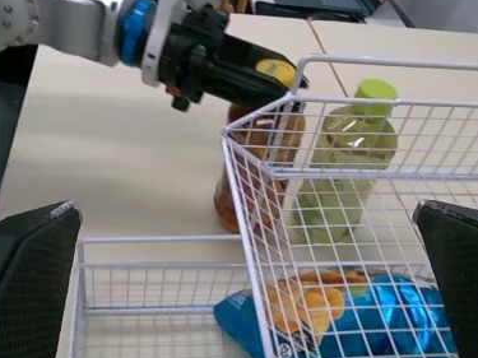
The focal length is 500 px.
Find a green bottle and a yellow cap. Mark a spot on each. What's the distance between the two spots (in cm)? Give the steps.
Green bottle: at (357, 139), depth: about 38.2 cm
Yellow cap: at (278, 69), depth: about 36.9 cm
Gap across the image: about 8.1 cm
Depth gap = 38.2 - 36.9 = 1.3 cm
Straight-line distance = sqrt(gap across the image^2 + depth gap^2) = sqrt(8.1^2 + 1.3^2) = 8.2 cm
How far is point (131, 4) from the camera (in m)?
0.365
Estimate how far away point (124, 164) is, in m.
0.495
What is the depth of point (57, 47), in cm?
37.6
